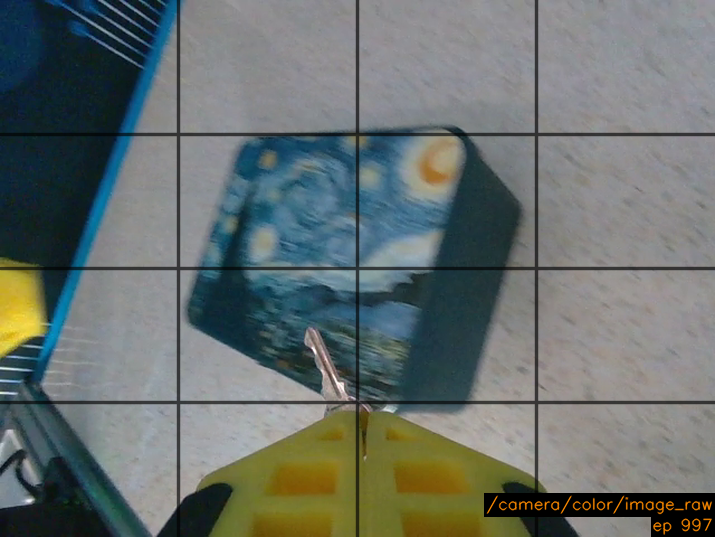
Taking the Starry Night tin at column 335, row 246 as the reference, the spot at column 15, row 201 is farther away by 0.40 metres.
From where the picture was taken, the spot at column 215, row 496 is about 0.06 metres away.
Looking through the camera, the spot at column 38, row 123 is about 0.62 metres away.
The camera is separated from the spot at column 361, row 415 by 0.09 metres.
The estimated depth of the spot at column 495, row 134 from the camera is 0.26 metres.
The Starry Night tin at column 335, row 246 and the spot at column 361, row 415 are 0.13 metres apart.
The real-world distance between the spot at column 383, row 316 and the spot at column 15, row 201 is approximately 0.67 metres.
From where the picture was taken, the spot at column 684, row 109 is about 0.20 metres away.
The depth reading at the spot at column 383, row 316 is 0.19 metres.
